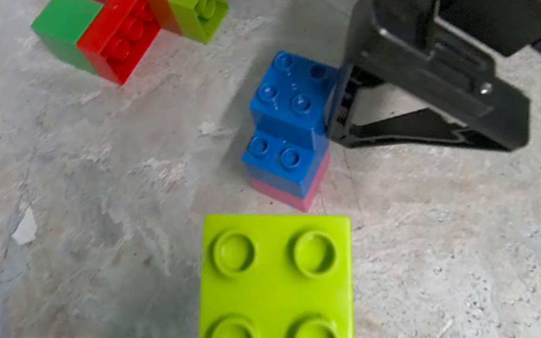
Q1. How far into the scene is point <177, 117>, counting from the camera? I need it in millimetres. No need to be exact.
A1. 252 millimetres.

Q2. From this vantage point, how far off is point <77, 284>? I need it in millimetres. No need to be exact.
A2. 223 millimetres.

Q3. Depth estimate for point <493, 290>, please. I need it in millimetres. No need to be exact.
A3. 191 millimetres.

